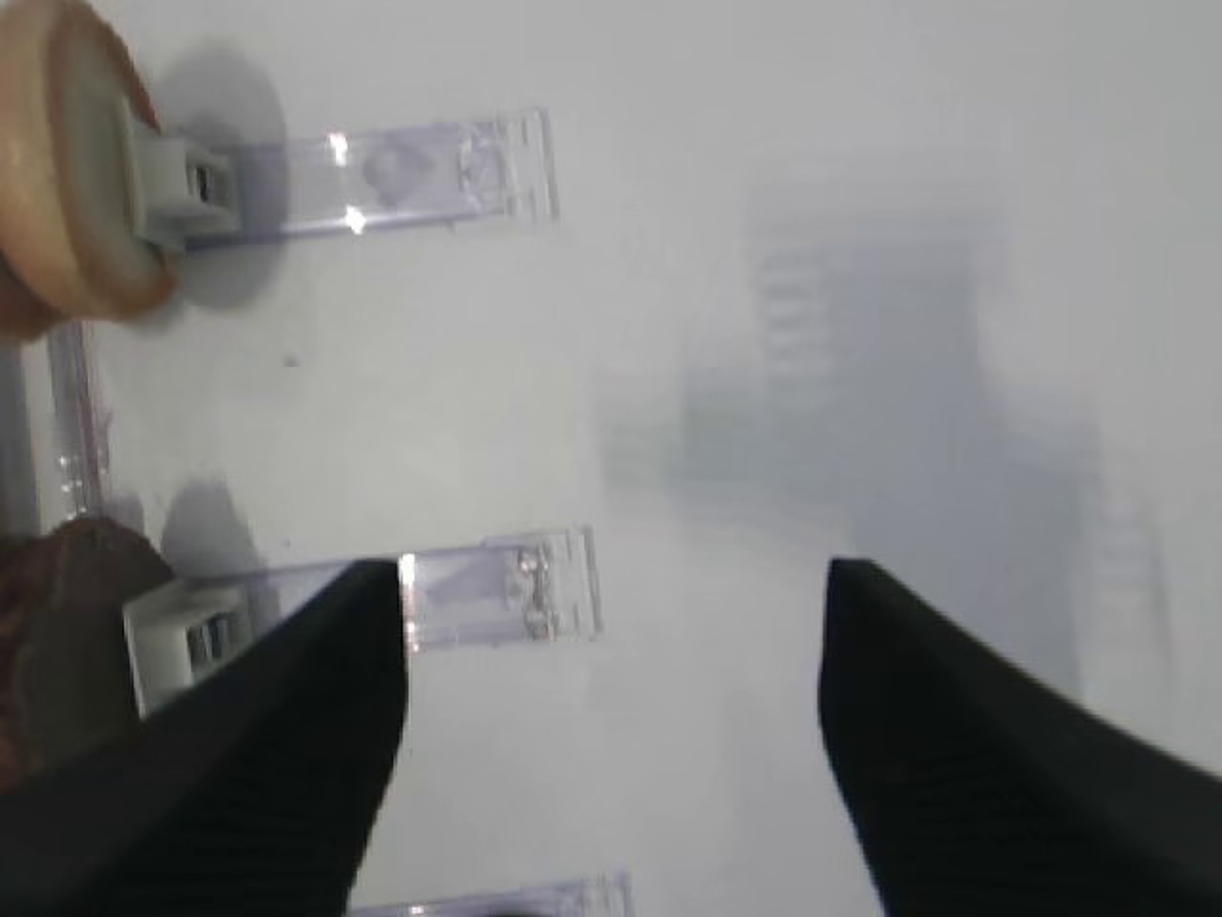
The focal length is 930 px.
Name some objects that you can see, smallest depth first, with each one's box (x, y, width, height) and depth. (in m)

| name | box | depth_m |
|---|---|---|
| dark brown round object | [0, 520, 172, 271] | 0.255 |
| white plastic clip | [120, 99, 121, 155] | 0.287 |
| clear plastic strip | [187, 109, 371, 141] | 0.317 |
| clear plastic strip | [197, 527, 404, 126] | 0.326 |
| clear plastic strip | [46, 321, 63, 199] | 0.327 |

